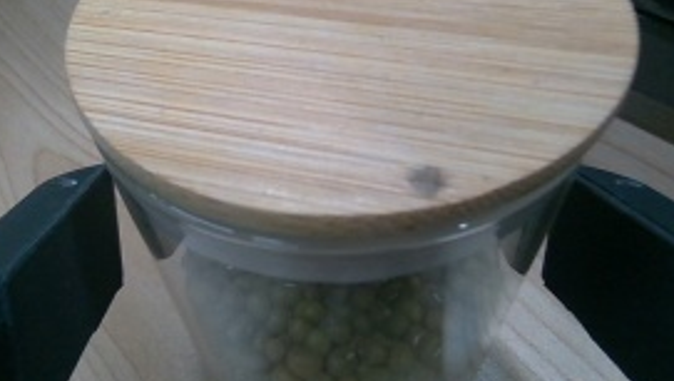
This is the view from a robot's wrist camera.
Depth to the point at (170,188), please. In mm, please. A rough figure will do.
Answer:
Somewhere near 64 millimeters.
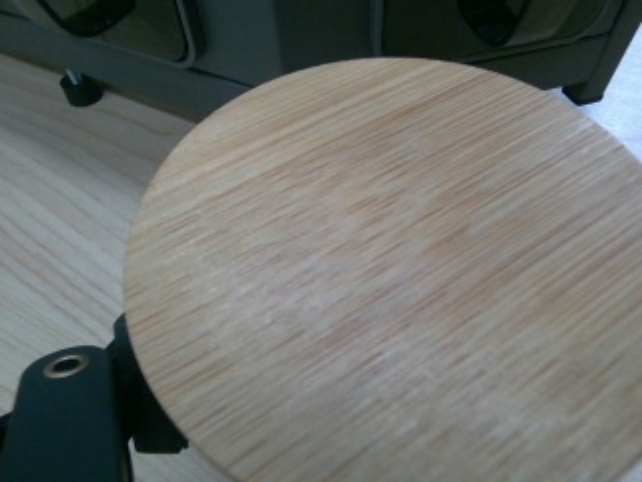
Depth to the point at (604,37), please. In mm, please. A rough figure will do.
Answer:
Somewhere near 157 millimeters.
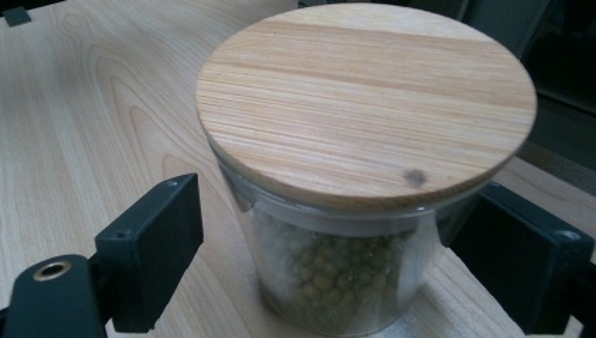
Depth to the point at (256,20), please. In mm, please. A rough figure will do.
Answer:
Somewhere near 283 millimeters.
